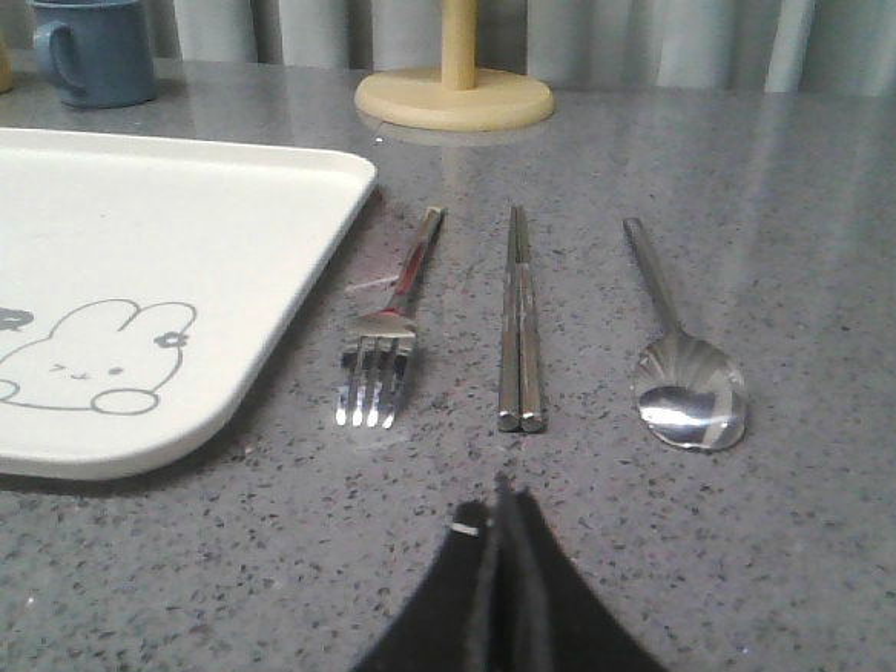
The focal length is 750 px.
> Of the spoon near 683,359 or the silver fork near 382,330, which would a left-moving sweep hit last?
the silver fork
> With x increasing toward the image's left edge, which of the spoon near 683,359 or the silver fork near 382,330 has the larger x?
the silver fork
